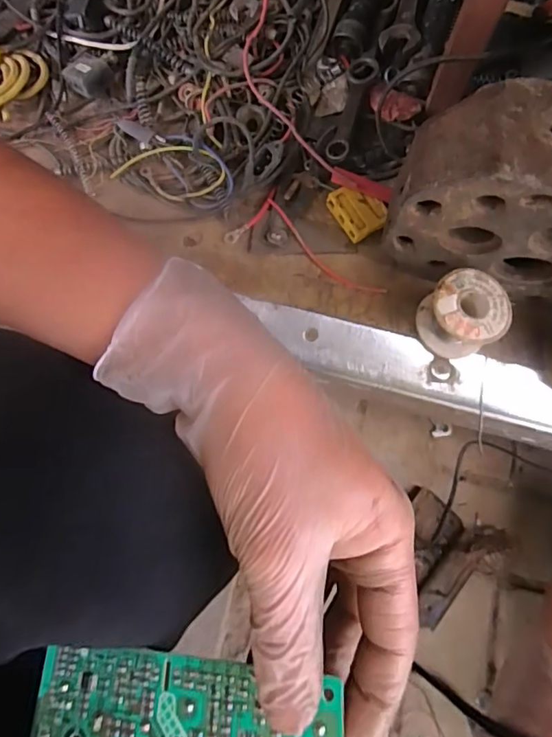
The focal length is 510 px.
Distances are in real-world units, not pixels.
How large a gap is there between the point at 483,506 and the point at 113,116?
2.042 ft

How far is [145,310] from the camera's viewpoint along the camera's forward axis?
0.21 m

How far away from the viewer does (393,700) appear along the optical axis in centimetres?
20.5

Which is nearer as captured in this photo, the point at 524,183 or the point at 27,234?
the point at 27,234

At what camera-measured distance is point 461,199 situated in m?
0.28

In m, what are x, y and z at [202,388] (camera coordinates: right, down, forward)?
(-0.027, 0.002, 0.199)

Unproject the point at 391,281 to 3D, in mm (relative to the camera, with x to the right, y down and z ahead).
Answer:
(95, -79, 406)

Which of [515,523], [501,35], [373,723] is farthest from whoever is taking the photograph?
[515,523]

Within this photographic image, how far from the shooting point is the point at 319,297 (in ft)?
1.33

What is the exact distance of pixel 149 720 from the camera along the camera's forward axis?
0.755ft

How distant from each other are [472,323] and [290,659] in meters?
0.23

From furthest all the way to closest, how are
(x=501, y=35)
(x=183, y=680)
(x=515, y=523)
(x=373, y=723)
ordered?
(x=515, y=523) > (x=501, y=35) > (x=183, y=680) > (x=373, y=723)

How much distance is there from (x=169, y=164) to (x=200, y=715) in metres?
0.37

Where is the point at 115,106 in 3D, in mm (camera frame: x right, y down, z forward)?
(-150, -250, 432)

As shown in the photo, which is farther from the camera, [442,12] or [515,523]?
[515,523]

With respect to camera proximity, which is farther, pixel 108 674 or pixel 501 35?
pixel 501 35

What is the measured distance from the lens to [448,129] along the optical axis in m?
0.28

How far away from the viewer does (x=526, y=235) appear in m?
0.30

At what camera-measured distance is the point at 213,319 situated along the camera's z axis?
20.2cm

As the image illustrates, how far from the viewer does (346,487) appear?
19.4cm

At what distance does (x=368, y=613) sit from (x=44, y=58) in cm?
50.5

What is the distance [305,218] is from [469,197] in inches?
6.66

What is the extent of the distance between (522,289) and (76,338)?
31.6 cm
